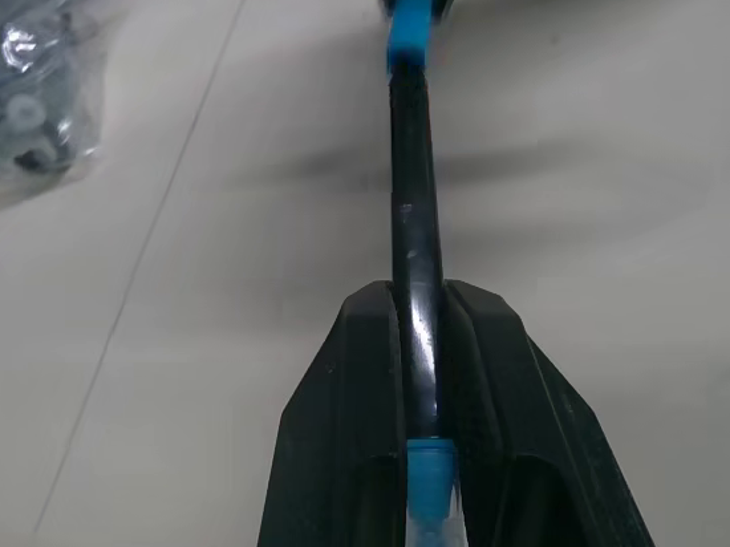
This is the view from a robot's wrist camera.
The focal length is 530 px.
Who's closer to the camera, the surface at [239, 126] or the surface at [417, 295]?
A) the surface at [239, 126] B) the surface at [417, 295]
Answer: B
Work out how far the surface at [78, 471] is from the camera's viewpoint.
A) 0.052 m B) 0.134 m C) 0.213 m D) 0.084 m
Answer: C
depth from camera for the surface at [421, 364]
A) 0.050 m B) 0.085 m
Answer: B
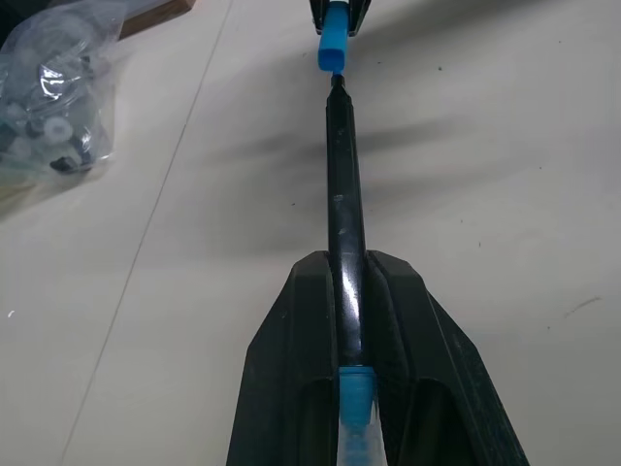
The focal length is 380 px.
Who's closer to the camera, the surface at [402, 55] or the surface at [369, 364]?
A) the surface at [369, 364] B) the surface at [402, 55]
Answer: A
Work out how far the surface at [262, 366] is from the camera's viewpoint.
A) 0.112 m B) 0.064 m
Answer: B
depth from camera for the surface at [466, 74]
A) 0.118 m B) 0.210 m
Answer: B
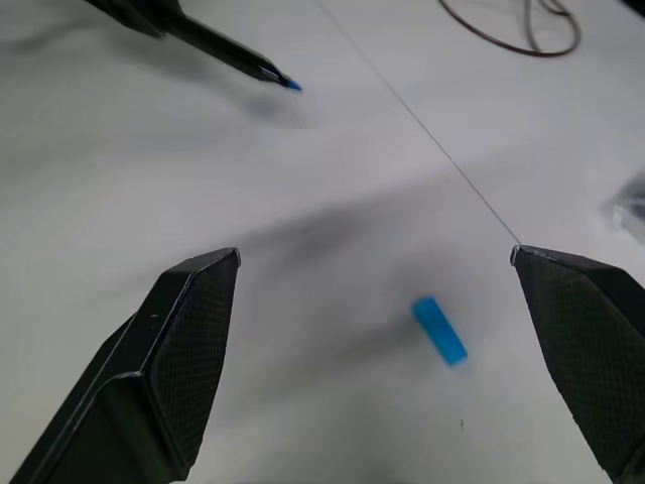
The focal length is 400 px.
Who's closer to the camera, the surface at [372, 71] or the surface at [473, 192]?
A) the surface at [372, 71] B) the surface at [473, 192]
Answer: B
Work out how far the surface at [467, 152] is from the camera's viewpoint.
A) 0.204 m B) 0.290 m
Answer: B
depth from camera for the surface at [51, 42]
A) 0.466 m B) 0.240 m
Answer: B
